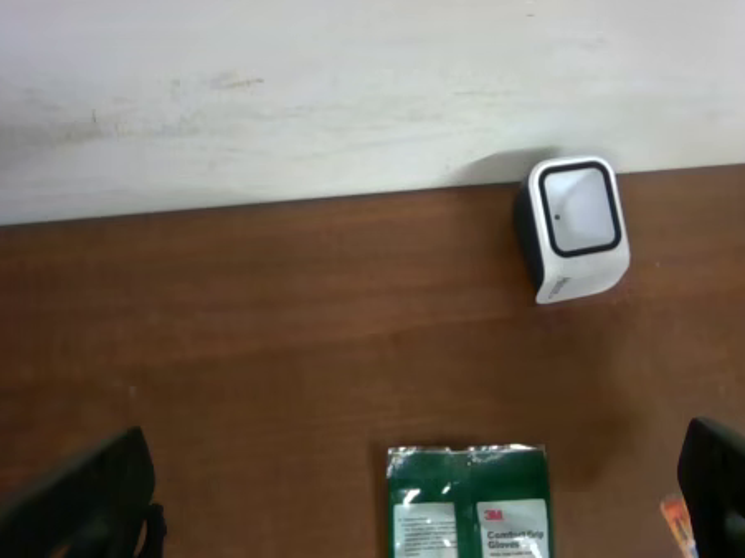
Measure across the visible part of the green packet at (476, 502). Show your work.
Actual size ≈ 13.8 cm
Opposite edges: (389, 505), (549, 500)
Apparent size = √((549 - 389)² + (505 - 500)²) = 160 px
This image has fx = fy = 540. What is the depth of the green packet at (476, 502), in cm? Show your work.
Depth = focal length · actual size / apparent size = 540 · 13.8 / 160 = 46.6 cm
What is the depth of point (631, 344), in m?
0.54
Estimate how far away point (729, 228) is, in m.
0.61
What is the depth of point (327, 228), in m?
0.54
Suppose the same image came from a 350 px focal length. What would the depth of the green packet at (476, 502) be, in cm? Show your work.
Depth = focal length · actual size / apparent size = 350 · 13.8 / 160 = 30.2 cm
